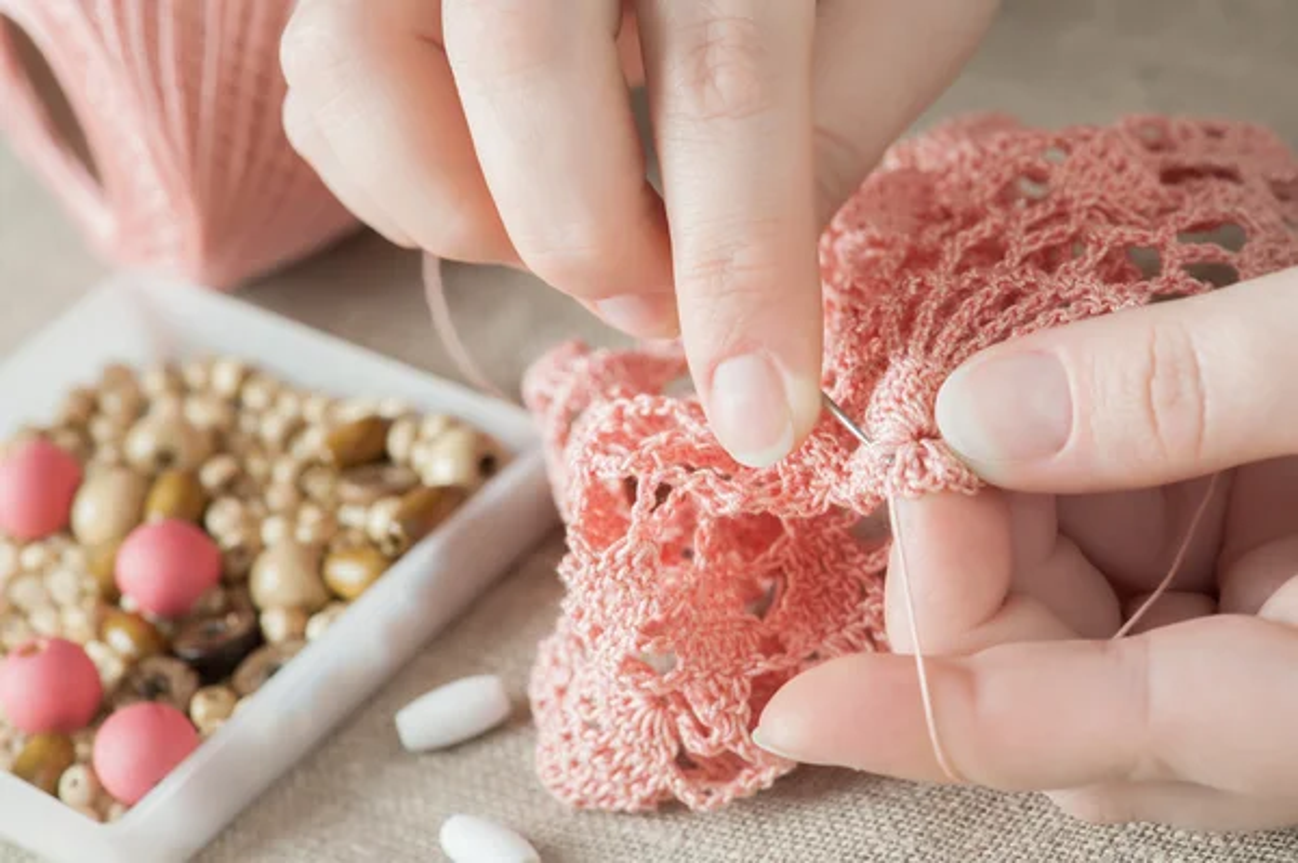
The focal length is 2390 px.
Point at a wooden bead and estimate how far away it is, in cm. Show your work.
Location: (165, 444)
Edges: (126, 442), (210, 444)
Size in the image = √((210 − 126)² + (444 − 442)²) = 84 px
Physical size ≈ 1.1 cm
Depth = focal length × physical size / size in the image = 2390 × 1.1 / 84 = 31.3 cm
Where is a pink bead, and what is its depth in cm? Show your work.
Location: (141, 749)
Edges: (100, 781), (180, 712)
Size in the image = √((180 − 100)² + (781 − 712)²) = 106 px
Physical size ≈ 1.2 cm
Depth = focal length × physical size / size in the image = 2390 × 1.2 / 106 = 27.1 cm
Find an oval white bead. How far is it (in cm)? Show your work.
Location: (453, 712)
Edges: (399, 734), (507, 693)
Size in the image = √((507 − 399)² + (734 − 693)²) = 116 px
Physical size ≈ 1.3 cm
Depth = focal length × physical size / size in the image = 2390 × 1.3 / 116 = 26.8 cm
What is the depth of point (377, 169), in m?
0.254
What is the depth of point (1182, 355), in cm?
22.3
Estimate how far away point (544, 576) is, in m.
0.292
